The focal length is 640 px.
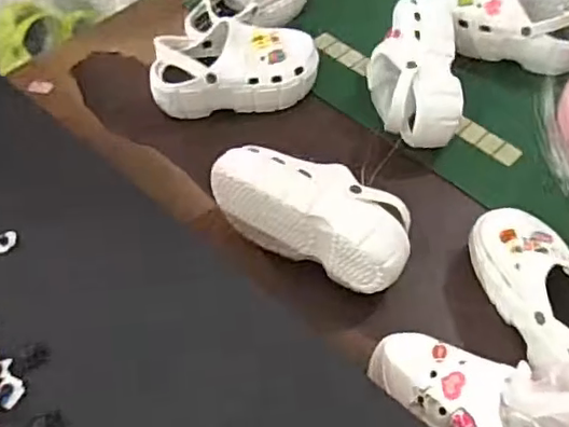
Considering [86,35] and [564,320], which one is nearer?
[564,320]

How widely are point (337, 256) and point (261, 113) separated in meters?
0.314

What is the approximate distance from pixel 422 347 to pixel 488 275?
158mm

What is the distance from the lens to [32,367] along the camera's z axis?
2.073 feet

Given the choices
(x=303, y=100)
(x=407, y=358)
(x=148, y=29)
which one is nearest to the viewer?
(x=407, y=358)

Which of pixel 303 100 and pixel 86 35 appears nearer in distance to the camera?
pixel 303 100

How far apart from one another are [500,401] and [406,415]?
91mm

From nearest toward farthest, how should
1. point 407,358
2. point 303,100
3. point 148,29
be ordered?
point 407,358 < point 303,100 < point 148,29

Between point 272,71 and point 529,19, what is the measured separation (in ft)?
1.355

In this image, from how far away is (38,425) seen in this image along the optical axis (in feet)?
1.920

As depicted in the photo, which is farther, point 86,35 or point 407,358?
point 86,35

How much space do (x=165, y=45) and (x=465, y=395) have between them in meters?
0.639

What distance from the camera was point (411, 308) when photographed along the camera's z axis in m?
0.792

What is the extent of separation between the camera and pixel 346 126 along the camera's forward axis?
945mm

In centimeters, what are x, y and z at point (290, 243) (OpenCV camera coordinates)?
(0.9, 3.6, 78.3)

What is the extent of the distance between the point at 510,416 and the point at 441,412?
0.066 metres

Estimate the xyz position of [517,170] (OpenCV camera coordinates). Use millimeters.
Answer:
(343, -62, 909)

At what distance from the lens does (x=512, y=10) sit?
0.979 metres

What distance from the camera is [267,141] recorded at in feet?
3.079

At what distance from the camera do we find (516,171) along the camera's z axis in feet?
2.988

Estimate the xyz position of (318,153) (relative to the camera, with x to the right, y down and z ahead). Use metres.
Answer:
(0.051, -0.086, 0.916)

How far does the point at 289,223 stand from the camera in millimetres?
764

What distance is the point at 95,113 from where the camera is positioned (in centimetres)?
99.7
